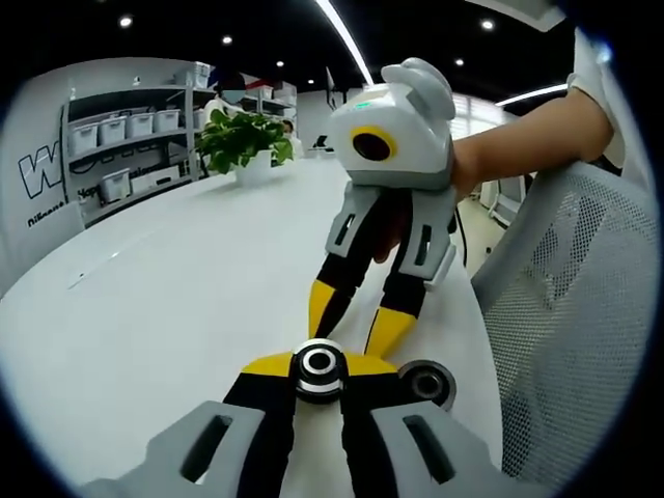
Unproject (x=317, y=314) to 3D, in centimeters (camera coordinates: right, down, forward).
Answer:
(-0.6, 4.3, 14.8)

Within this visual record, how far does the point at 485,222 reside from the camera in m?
2.802

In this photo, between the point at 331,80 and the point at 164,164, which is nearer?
the point at 331,80

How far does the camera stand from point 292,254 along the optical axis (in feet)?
0.910

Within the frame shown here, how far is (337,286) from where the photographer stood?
0.149 m

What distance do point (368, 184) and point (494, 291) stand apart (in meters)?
0.180

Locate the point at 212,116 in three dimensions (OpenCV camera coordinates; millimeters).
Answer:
(-398, -476, 585)

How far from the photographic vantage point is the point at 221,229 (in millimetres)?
363

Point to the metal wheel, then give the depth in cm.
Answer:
[319,369], 11.3 cm

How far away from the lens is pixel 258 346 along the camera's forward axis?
15.1 centimetres

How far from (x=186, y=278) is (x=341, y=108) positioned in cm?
24.5

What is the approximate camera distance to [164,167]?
206.4 cm

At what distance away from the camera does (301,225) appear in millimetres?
369

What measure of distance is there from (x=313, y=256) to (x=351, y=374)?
19.5 cm

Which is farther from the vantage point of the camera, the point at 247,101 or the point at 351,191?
the point at 247,101

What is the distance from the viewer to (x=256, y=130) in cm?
61.9

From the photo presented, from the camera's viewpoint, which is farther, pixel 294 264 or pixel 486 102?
pixel 486 102

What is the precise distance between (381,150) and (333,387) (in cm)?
13.6
